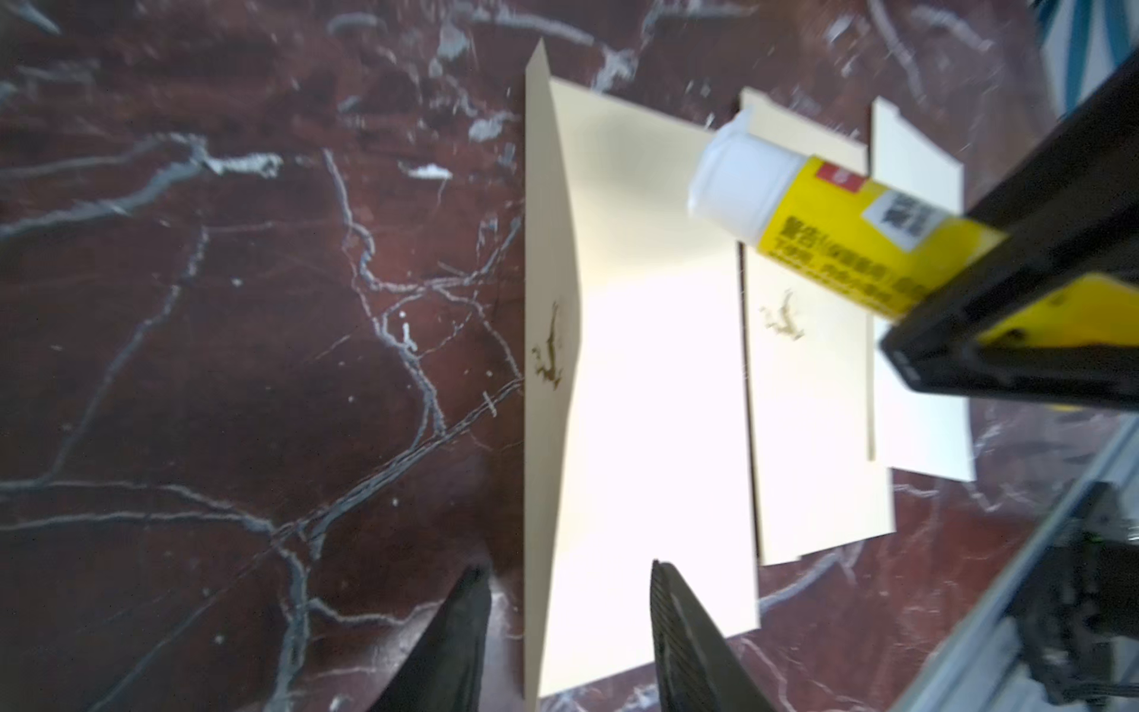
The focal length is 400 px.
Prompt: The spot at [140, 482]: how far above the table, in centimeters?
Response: approximately 0.0 centimetres

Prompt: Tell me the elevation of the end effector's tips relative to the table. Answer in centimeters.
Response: approximately 5.0 centimetres

